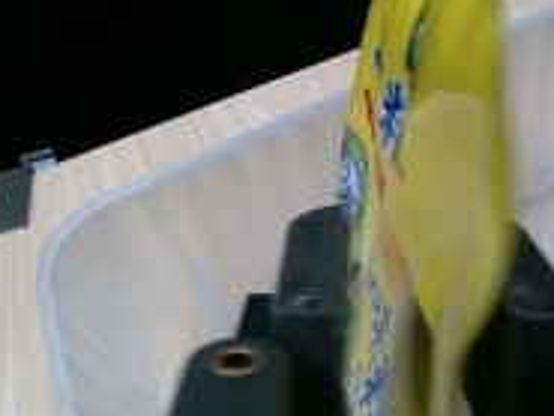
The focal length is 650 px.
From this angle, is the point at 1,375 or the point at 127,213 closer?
the point at 127,213

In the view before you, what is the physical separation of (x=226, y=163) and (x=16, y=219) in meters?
0.174

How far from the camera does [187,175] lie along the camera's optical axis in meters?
0.220

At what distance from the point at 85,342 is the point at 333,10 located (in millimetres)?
734

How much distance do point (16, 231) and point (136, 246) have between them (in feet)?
0.474

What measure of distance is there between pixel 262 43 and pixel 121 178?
551 mm

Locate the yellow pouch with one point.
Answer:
[420,222]

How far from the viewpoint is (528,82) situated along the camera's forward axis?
0.257 metres

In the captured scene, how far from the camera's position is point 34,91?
32.14 inches

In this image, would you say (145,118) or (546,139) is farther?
(145,118)

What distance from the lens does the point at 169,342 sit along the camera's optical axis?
266 millimetres

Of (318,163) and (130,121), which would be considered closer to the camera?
(318,163)

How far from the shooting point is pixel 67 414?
173 mm

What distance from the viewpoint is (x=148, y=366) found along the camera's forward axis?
0.260 m

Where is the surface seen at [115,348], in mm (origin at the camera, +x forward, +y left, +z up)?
(236, 56, -50)

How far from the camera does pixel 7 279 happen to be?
32.5 centimetres

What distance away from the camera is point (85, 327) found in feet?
0.700

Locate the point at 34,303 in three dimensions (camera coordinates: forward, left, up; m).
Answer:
(0.313, 0.112, -0.045)
